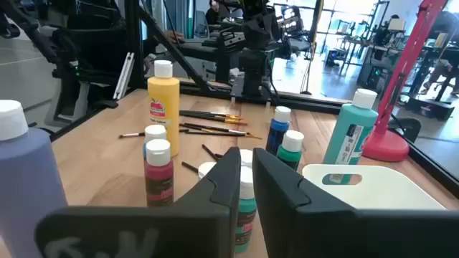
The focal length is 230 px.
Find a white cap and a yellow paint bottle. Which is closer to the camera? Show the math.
White cap: pixel (13, 122), depth ≈ 16.8 cm
Yellow paint bottle: pixel (163, 83), depth ≈ 35.1 cm
Compare the depths: 16.8 < 35.1
Closer to the camera: white cap
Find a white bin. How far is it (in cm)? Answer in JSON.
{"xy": [386, 190], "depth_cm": 31.0}
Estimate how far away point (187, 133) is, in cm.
50.0
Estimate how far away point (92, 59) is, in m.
0.762
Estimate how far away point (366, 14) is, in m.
4.400
